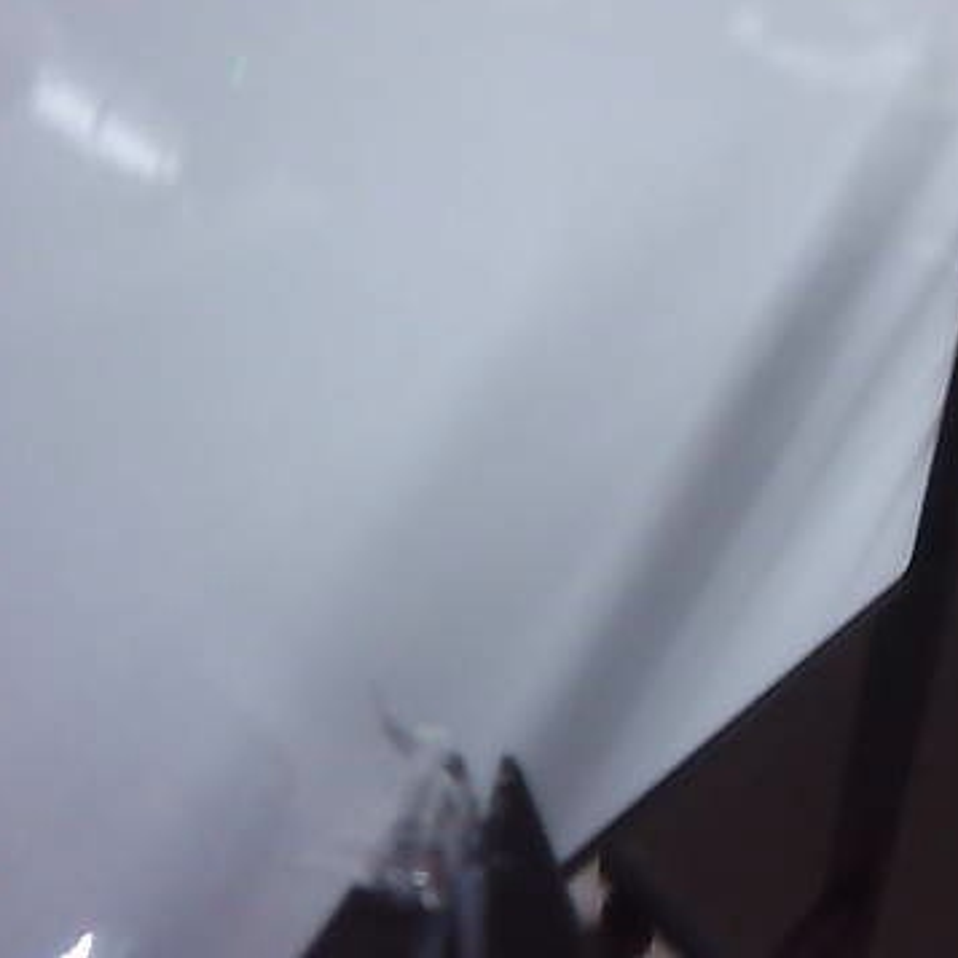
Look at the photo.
How far do the fingertips need to slide left or right to match up with the whiteboard at pixel <358, 151>? In inches, please. Digits only. Use signs: + is right. -> -2.2
Camera-to-whiteboard at pixel <358, 151> range? In inches, please. Digits only. -> 12.8
